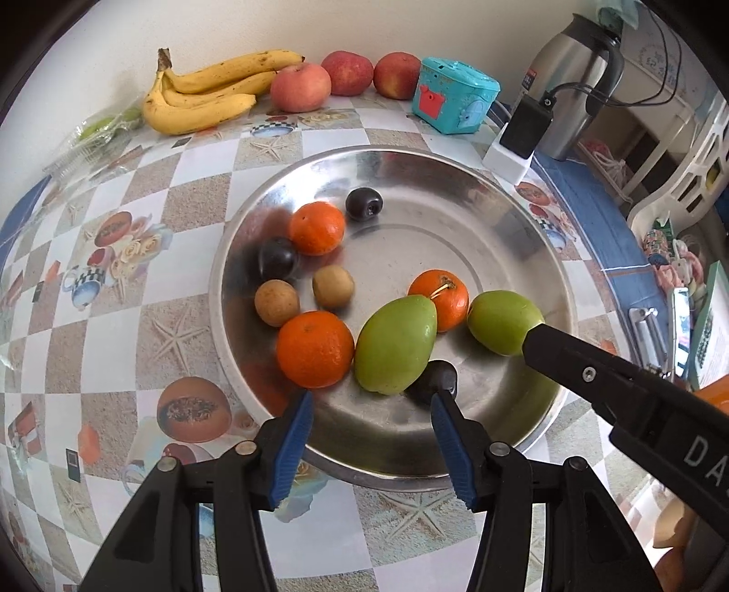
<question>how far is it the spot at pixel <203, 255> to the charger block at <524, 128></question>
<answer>12.7 inches</answer>
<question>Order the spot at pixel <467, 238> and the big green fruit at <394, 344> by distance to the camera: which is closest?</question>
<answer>the big green fruit at <394, 344></answer>
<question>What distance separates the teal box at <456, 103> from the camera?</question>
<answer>9.1 inches</answer>
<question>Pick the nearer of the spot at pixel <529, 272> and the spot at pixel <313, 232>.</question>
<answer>the spot at pixel <313, 232></answer>
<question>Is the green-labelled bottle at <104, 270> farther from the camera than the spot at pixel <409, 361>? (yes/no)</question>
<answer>I can't answer that: there isn't a green-labelled bottle in the photo.</answer>
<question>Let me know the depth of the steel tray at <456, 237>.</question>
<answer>8.2 inches</answer>
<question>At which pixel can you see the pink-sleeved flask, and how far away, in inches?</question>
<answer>This photo doesn't show any pink-sleeved flask.</answer>
